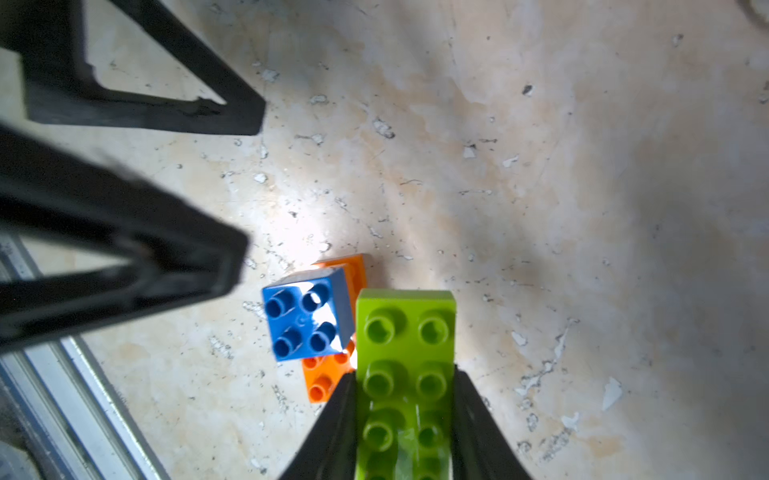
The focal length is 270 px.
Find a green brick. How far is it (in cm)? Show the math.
Location: (407, 321)
Edges: (357, 384), (452, 384)
Size in the image = 452 - 357 = 95 px
True size ≈ 2.8 cm
Depth = focal length · true size / size in the image = 270 · 2.8 / 95 = 8.0 cm
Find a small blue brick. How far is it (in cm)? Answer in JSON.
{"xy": [308, 307], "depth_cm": 11.3}
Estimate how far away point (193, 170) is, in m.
0.18
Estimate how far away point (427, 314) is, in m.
0.08
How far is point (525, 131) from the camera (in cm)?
15.4
